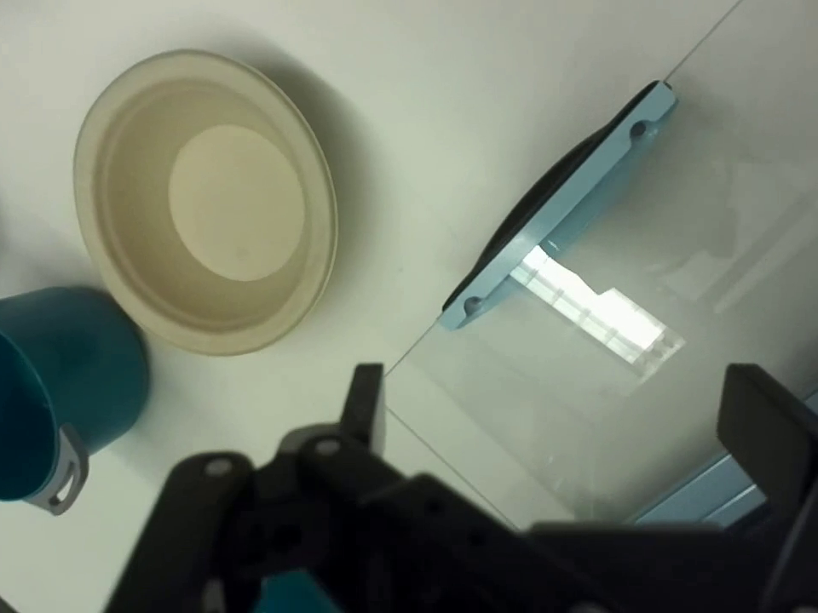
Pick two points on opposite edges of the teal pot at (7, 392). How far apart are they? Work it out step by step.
True span ≈ 12.7 cm
Opposite edges: (7, 298), (55, 514)
Apparent span = sqrt((55 - 7)^2 + (514 - 298)^2) = 221 px
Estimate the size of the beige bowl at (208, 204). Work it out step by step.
True span ≈ 15.6 cm
Opposite edges: (137, 64), (275, 340)
Apparent span = sqrt((275 - 137)^2 + (340 - 64)^2) = 309 px
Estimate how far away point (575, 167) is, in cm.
25.3
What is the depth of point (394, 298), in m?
0.35
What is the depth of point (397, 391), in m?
0.36
